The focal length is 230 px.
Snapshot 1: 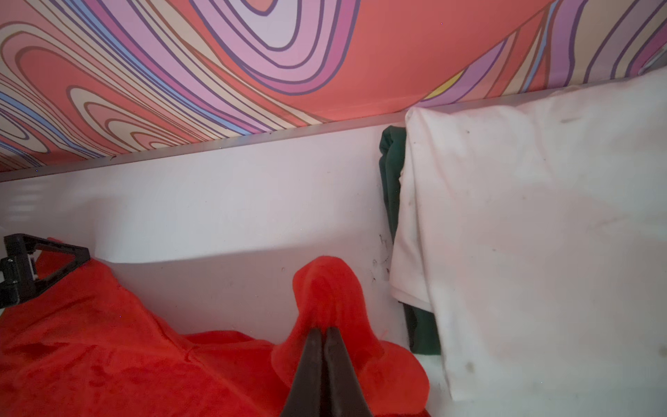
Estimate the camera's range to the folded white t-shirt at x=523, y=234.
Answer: Roughly 198 mm.
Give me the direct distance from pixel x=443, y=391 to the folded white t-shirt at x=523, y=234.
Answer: My estimate is 140 mm.
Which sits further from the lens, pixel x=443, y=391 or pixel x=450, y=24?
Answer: I'd go with pixel x=450, y=24.
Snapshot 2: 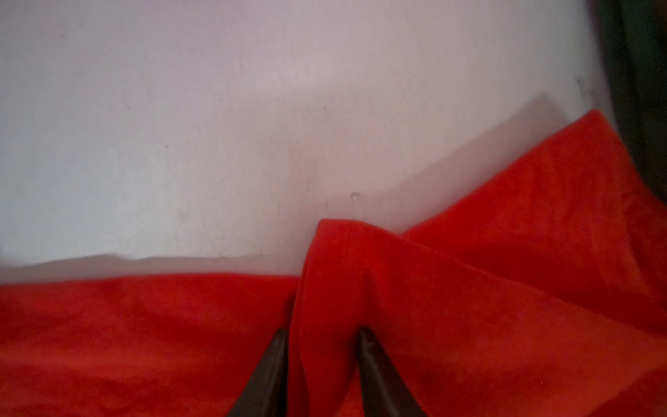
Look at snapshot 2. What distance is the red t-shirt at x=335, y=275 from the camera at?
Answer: It's 91 mm away.
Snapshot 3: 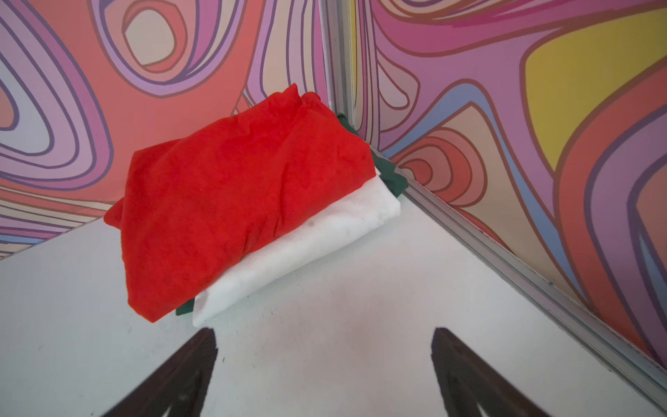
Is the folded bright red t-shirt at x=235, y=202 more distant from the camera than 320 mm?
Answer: no
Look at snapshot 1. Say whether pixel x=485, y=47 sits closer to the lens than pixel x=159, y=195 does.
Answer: yes
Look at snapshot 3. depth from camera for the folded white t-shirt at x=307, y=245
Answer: Close to 225 mm.
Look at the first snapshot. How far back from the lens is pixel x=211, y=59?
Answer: Estimated at 290 mm.
